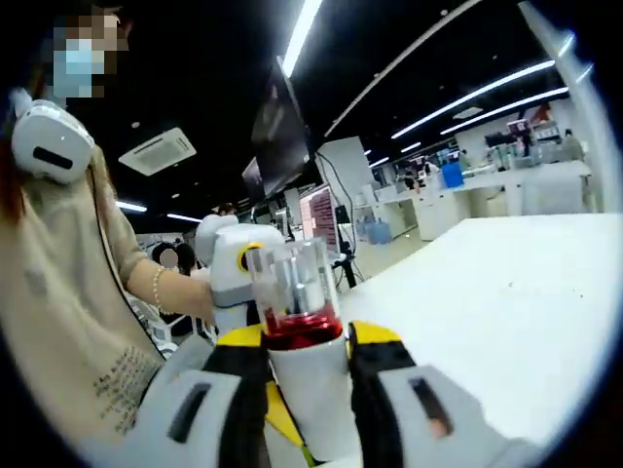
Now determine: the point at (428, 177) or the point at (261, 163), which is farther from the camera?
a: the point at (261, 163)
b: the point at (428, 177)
b
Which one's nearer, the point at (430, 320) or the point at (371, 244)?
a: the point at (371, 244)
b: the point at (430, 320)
b
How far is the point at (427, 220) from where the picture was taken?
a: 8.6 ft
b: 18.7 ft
a
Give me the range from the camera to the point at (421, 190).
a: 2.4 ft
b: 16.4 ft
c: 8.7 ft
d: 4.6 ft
c
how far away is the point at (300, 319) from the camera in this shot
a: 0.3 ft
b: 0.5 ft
a
